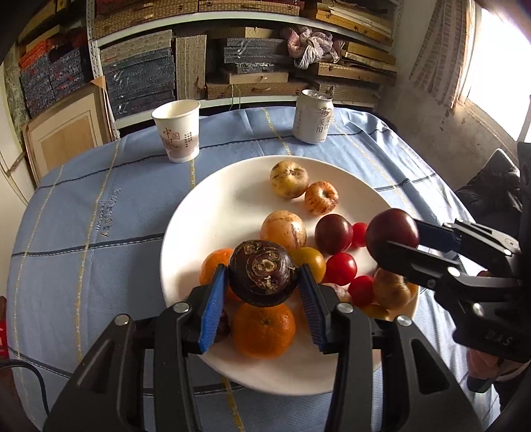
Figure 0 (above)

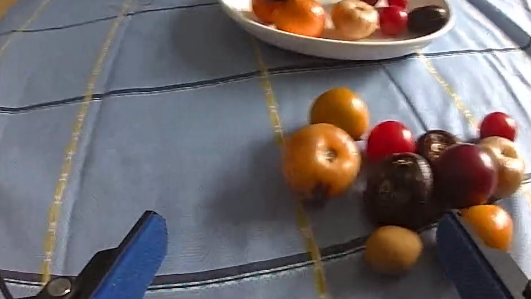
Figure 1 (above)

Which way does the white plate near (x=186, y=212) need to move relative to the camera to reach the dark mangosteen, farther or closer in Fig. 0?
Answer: closer
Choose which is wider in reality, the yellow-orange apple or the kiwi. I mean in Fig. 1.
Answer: the yellow-orange apple
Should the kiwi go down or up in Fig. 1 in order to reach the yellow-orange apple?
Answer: up
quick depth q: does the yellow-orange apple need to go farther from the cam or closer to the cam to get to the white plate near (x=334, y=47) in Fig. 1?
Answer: farther
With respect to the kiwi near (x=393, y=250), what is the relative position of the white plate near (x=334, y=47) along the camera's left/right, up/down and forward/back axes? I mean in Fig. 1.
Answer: left by 1.8 cm / up by 12.0 cm / forward by 11.7 cm
